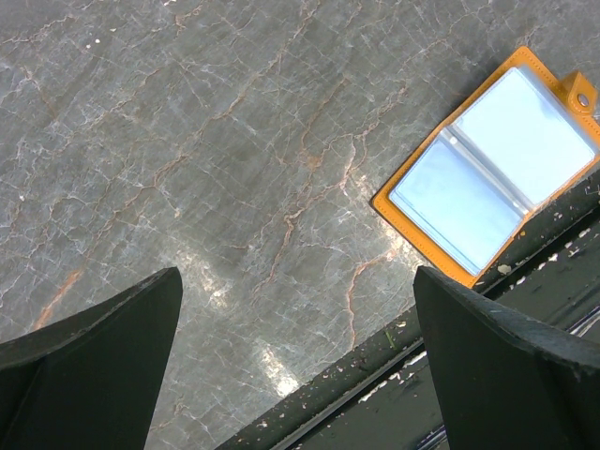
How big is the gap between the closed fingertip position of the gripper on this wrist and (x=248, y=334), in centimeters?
16.9

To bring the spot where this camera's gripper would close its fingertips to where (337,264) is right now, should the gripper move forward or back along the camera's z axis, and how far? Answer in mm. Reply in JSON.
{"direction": "forward", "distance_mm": 157}

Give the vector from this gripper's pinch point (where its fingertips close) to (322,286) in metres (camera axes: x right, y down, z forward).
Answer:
(0.018, 0.027, 0.157)

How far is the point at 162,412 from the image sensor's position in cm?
29.7

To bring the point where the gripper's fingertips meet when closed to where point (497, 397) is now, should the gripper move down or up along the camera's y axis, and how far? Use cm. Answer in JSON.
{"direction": "down", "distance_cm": 1.9}

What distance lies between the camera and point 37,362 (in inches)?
2.71

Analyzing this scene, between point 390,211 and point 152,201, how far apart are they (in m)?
0.17

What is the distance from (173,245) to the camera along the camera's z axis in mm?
293

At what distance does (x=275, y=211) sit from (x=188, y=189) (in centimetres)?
6.4

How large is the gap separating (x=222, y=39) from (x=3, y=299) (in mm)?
240

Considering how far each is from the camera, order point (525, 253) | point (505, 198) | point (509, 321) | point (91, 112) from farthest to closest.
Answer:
1. point (525, 253)
2. point (505, 198)
3. point (91, 112)
4. point (509, 321)

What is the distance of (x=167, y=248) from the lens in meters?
0.29

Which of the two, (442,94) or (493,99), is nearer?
(493,99)

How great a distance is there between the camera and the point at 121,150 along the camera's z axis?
0.29 m

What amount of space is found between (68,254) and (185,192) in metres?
0.09

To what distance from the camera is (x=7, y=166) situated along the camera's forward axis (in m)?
0.28

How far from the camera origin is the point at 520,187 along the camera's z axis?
30.3cm

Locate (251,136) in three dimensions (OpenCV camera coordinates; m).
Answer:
(-0.035, -0.064, 0.296)

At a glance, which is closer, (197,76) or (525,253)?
(197,76)

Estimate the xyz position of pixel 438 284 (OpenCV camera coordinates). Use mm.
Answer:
(42, 18, 124)

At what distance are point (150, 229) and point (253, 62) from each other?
141mm

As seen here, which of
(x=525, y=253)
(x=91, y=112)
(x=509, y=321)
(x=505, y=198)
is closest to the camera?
(x=509, y=321)

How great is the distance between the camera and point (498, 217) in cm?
30.8

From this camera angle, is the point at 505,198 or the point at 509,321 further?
the point at 505,198

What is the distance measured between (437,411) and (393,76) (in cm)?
26.2

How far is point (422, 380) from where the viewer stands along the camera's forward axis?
31.6cm

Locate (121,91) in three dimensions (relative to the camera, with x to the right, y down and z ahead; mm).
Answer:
(-126, -94, 285)
